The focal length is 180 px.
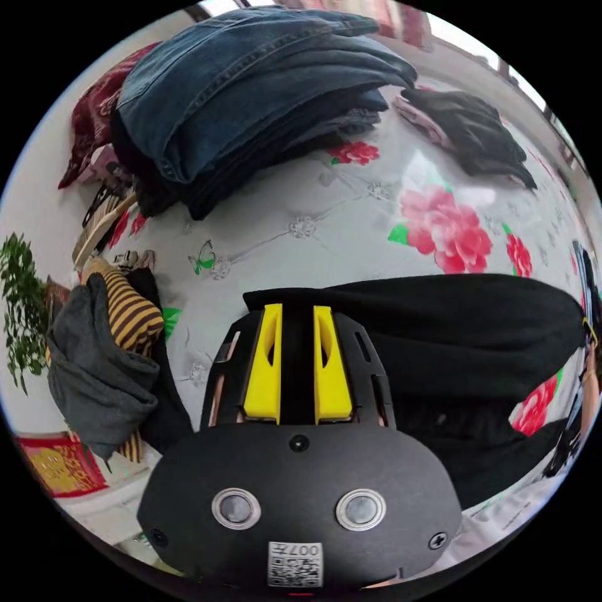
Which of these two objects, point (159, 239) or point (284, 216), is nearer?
point (284, 216)

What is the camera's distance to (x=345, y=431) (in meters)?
0.049

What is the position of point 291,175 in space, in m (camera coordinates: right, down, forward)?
(-0.017, -0.187, 0.212)

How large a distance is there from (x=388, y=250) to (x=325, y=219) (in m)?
0.080

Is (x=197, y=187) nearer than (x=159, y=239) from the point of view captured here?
Yes

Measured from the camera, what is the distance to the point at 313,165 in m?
0.209

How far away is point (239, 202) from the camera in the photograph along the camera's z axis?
21.8cm

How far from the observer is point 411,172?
18.3cm

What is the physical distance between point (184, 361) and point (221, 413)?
18.9 cm

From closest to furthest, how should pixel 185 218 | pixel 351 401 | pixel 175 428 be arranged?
1. pixel 351 401
2. pixel 175 428
3. pixel 185 218

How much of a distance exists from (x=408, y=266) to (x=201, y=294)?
0.818ft

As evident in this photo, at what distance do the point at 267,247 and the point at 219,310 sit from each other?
0.094m

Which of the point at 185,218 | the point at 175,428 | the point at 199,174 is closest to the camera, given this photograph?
the point at 199,174

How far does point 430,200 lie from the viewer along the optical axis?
173 mm

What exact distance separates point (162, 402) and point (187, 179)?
269 mm

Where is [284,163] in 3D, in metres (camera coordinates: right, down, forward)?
(-0.029, -0.217, 0.218)

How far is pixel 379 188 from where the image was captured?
0.616 ft

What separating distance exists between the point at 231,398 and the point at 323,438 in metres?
0.040

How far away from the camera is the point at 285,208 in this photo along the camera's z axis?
0.669ft

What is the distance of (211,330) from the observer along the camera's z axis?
0.195 meters

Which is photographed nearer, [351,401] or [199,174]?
[351,401]

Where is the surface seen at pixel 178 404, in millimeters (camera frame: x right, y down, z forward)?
(-168, 133, 180)

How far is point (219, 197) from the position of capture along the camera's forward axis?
0.191m
